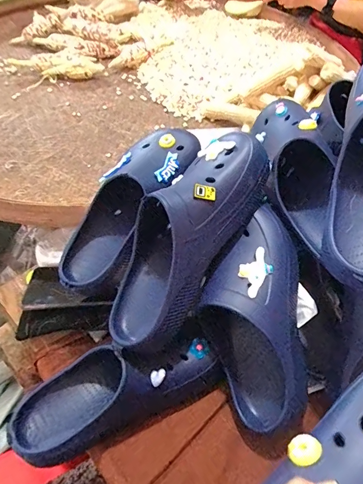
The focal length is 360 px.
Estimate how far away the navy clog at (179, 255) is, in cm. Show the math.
Edge pixels: (249, 133), (114, 343)
True size ~ 30.3 cm
Size in pixels = sqrt((249 - 114)**2 + (343 - 133)**2) = 250 px
Depth = focal length * true size / size in pixels = 360 * 30.3 / 250 = 43.6 cm
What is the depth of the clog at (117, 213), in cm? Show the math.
Edge pixels: (173, 128), (75, 292)
True size ~ 26.7 cm
Size in pixels = sqrt((173 - 75)**2 + (292 - 128)**2) = 191 px
Depth = focal length * true size / size in pixels = 360 * 26.7 / 191 = 50.3 cm
